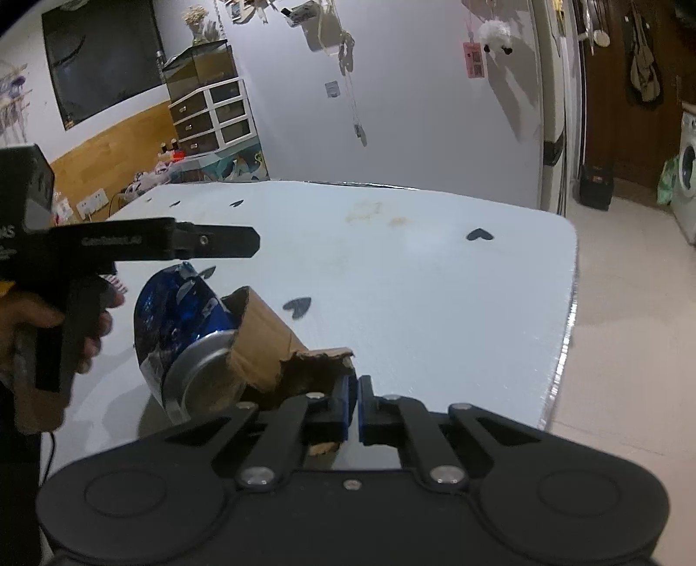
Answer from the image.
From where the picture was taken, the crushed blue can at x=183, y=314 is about 14.0 centimetres away.
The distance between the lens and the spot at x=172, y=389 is 12.7 centimetres.
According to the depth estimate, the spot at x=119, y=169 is 118.8 centimetres from the camera.
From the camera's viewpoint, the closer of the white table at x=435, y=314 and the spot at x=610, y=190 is the white table at x=435, y=314.
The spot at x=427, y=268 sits 28.5 centimetres from the camera.
